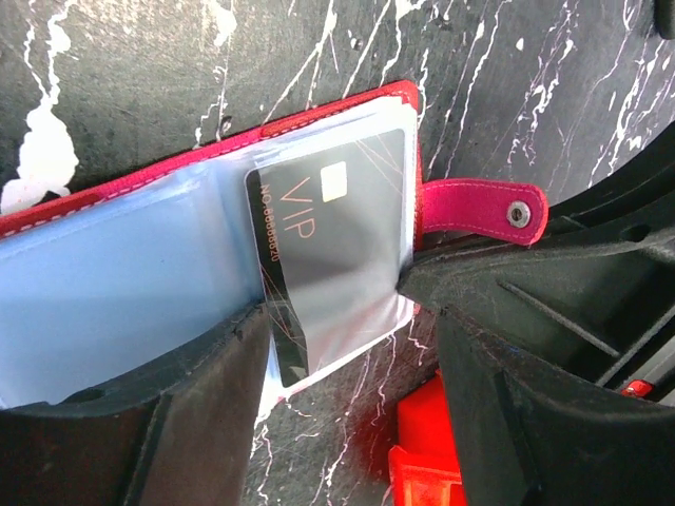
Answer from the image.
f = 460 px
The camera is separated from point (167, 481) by 2.9 in.
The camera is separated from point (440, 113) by 6.6 in.
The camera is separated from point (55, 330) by 4.4 in.
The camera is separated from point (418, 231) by 6.8 in.
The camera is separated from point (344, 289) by 6.3 in.
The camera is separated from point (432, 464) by 7.9 in.
